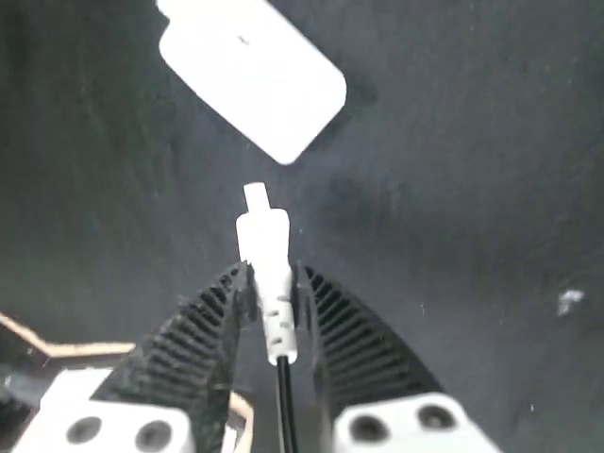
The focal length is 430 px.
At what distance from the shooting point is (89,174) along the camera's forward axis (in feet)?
0.515

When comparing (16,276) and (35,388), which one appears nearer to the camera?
(16,276)

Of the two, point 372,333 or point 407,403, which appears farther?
point 372,333

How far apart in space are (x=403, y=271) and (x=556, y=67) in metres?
0.085

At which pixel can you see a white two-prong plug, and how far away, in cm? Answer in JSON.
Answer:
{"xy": [269, 274], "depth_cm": 12.7}

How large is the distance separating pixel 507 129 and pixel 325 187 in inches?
2.44

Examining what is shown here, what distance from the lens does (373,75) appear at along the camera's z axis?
13.4 centimetres

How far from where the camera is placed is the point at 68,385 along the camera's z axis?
206 millimetres

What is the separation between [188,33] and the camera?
130 mm

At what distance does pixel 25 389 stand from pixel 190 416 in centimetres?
18.8

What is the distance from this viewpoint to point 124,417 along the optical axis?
0.075 metres

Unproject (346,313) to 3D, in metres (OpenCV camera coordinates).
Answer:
(0.012, 0.023, 0.107)

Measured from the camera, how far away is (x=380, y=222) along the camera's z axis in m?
0.158

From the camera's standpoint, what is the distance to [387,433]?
0.240 feet

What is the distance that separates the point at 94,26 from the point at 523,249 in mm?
165

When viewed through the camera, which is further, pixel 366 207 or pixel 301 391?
pixel 301 391

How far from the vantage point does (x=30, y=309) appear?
191 mm

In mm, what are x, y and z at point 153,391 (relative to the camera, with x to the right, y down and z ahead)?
(-28, 33, 83)
